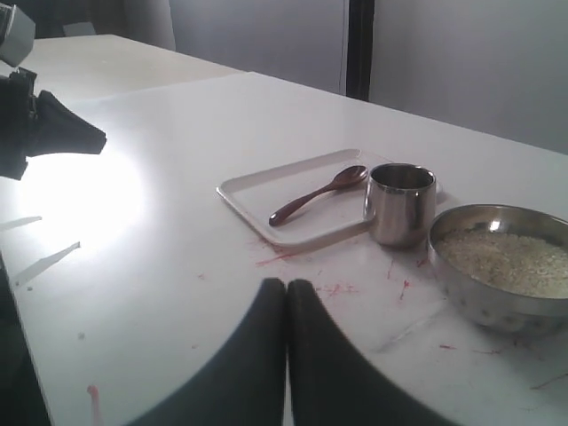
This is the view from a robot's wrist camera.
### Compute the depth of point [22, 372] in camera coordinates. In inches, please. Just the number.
13

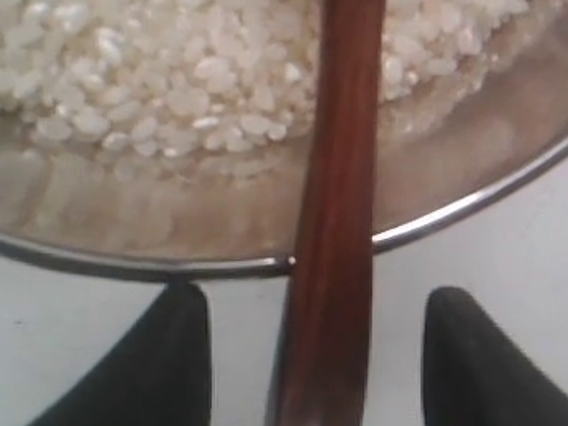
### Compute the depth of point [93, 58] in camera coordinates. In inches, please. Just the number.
4

